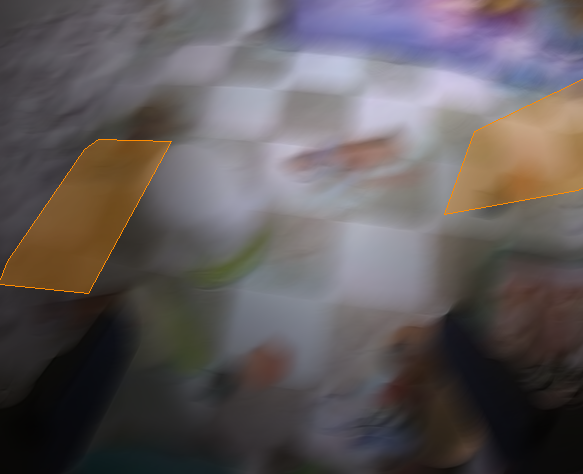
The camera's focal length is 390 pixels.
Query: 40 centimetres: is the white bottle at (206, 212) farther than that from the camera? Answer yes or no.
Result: No.
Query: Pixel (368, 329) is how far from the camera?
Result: Approximately 25.1 centimetres.
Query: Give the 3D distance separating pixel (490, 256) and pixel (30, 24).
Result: Approximately 67.8 centimetres.
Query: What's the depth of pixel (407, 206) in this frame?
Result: Approximately 28.2 centimetres.
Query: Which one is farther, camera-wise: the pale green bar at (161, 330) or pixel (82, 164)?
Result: Pixel (82, 164).
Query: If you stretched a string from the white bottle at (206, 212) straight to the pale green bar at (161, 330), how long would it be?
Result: Approximately 7.0 centimetres.
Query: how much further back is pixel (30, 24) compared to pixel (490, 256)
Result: Approximately 18.0 centimetres.
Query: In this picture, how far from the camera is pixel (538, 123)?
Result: Approximately 30.0 centimetres.
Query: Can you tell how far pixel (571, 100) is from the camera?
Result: Approximately 30.9 centimetres.
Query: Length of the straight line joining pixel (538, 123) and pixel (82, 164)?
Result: Approximately 42.7 centimetres.
